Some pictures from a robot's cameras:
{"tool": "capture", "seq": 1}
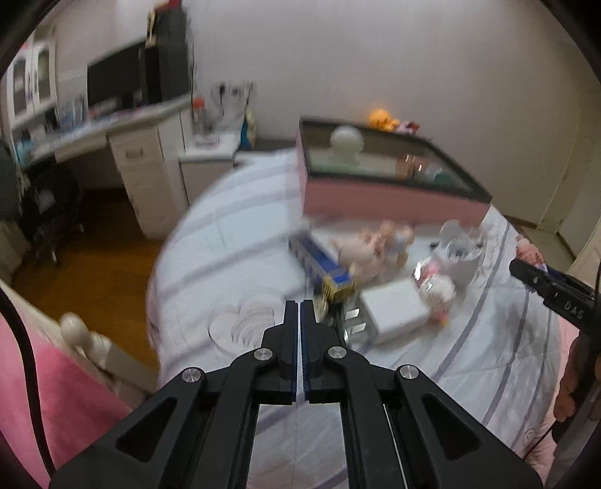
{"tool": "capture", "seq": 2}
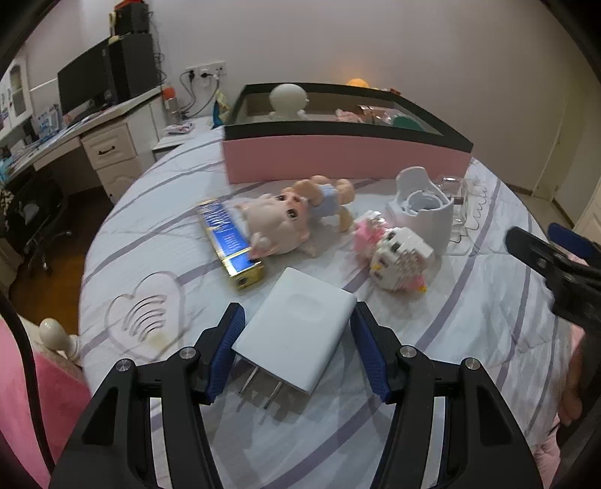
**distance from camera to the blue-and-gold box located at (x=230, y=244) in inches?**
5.4

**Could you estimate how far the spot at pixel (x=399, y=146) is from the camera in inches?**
7.5

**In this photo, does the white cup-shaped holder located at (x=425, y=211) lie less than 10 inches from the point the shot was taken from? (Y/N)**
Y

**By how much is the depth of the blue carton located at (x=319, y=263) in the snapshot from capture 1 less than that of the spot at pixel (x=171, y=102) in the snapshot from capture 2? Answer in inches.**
30.6

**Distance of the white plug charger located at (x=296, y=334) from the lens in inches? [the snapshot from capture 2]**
3.6

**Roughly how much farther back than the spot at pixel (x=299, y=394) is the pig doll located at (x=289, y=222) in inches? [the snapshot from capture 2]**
1.6

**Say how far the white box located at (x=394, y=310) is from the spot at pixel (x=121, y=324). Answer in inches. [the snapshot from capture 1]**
43.3

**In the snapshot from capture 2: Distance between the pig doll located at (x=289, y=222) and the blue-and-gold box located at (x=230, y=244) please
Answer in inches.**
1.5

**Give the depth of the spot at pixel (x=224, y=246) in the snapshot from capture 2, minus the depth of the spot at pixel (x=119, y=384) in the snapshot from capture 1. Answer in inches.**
-7.9

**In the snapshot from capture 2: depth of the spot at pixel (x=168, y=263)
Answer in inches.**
5.5

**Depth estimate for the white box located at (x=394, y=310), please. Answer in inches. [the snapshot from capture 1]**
5.8

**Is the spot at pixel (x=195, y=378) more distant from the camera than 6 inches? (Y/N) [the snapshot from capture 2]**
N

